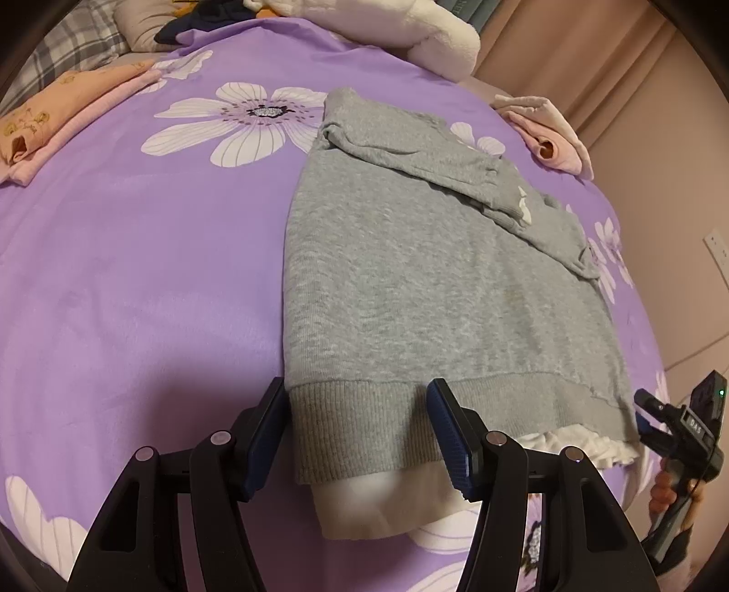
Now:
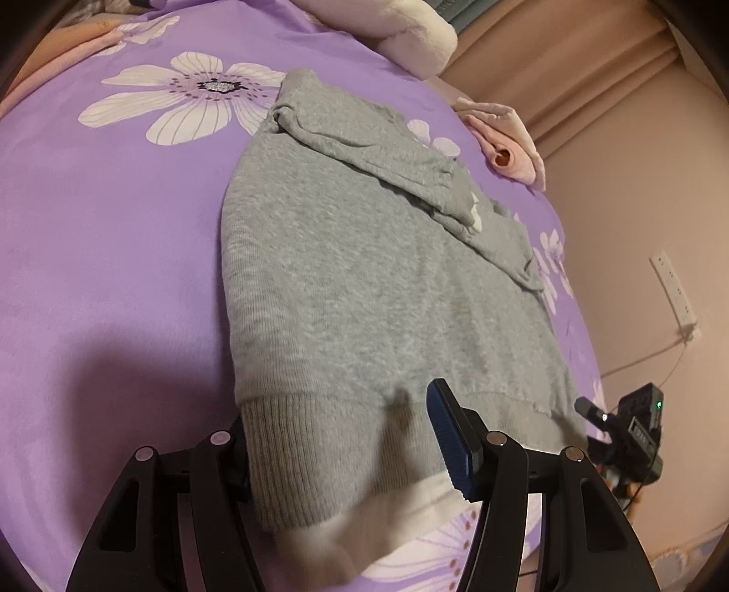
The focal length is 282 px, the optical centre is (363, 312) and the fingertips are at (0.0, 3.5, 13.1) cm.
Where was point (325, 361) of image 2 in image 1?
[385, 340]
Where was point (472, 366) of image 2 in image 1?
[527, 347]
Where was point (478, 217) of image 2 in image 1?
[526, 210]
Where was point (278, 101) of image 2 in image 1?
[325, 120]
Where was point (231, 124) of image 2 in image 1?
[286, 144]
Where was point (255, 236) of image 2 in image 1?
[319, 240]
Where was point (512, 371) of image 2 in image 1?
[568, 354]
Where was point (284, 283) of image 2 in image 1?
[348, 276]
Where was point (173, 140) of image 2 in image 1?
[237, 163]
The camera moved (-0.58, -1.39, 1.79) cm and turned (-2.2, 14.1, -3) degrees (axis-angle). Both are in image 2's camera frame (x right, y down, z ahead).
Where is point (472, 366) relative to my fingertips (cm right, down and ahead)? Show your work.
Same point in image 1: (527, 347)
Lens distortion: too large to triangulate
Depth ≈ 17.9 cm
Right of the camera ≈ 7.4 cm
Down from the camera ≈ 3.7 cm
Offset = (right, down, depth) - fingertips = (7.4, 3.7, 17.9) - (0.0, 3.5, 13.1) = (7.4, 0.2, 4.8) cm
Would the fingertips close on that exact spot? no
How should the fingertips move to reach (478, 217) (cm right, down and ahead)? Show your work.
Same point in image 1: (526, 210)
Lens distortion: too large to triangulate
Depth ≈ 30.3 cm
Right of the camera ≈ 13.7 cm
Down from the camera ≈ -11.3 cm
Offset = (right, down, depth) - fingertips = (13.7, -11.3, 30.3) - (0.0, 3.5, 13.1) = (13.7, -14.8, 17.2) cm
Would the fingertips close on that exact spot? no
